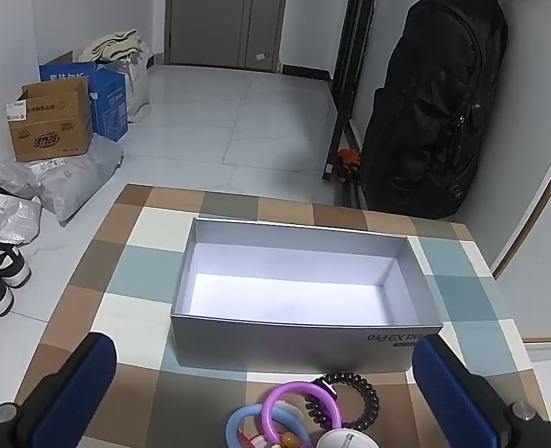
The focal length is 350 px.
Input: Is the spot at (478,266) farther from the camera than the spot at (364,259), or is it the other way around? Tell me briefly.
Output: Farther: the spot at (478,266)
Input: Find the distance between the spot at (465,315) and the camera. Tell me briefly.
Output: 30.0 centimeters from the camera.
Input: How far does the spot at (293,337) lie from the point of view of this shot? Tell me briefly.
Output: I'd estimate 20.7 centimeters.
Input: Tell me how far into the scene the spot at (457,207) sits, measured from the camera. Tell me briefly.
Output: 59.7 centimeters or so.
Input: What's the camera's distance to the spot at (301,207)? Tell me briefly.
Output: The camera is 40.5 centimeters from the spot at (301,207).
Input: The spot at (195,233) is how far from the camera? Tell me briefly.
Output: 26.9 centimeters, roughly.
